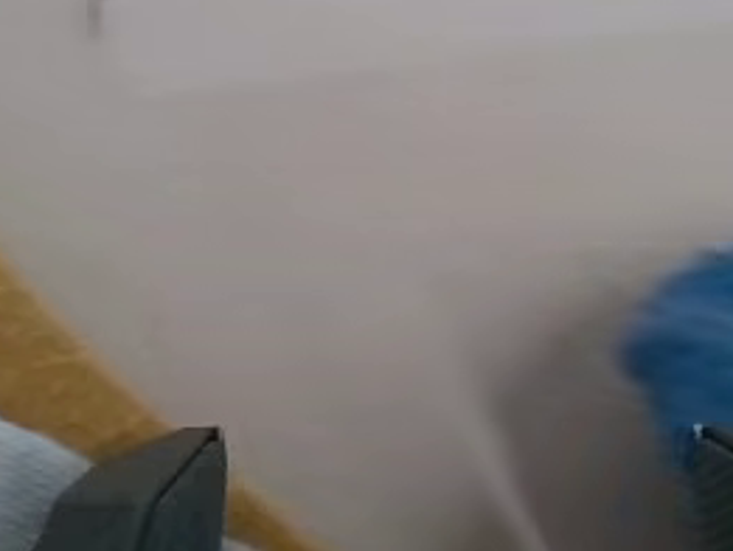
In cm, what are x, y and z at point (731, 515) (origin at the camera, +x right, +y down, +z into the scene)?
(3.4, 2.2, 10.2)

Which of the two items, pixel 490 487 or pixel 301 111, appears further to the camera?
pixel 301 111

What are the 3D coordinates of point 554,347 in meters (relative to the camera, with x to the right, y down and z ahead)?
(0.023, 0.009, 0.136)

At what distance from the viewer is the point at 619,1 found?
205 mm

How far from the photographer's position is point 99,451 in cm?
10.3

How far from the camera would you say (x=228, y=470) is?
110 millimetres

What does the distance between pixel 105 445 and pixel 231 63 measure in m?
0.076

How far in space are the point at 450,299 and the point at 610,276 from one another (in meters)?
0.023

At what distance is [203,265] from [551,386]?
0.144 ft

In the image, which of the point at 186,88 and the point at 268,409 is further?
the point at 186,88

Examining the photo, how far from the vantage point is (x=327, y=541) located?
0.351 ft

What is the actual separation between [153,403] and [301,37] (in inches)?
3.04

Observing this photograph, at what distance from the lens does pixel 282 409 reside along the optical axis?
0.119 meters

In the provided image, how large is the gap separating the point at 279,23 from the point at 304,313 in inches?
2.39

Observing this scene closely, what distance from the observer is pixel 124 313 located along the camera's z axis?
123mm

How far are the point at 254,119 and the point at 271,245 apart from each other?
25 millimetres

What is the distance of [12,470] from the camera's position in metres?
0.099

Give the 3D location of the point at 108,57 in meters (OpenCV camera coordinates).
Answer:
(-0.036, -0.030, 0.157)

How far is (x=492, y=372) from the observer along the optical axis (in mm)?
131

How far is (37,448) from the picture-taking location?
10.4 centimetres

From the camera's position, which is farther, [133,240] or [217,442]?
[133,240]
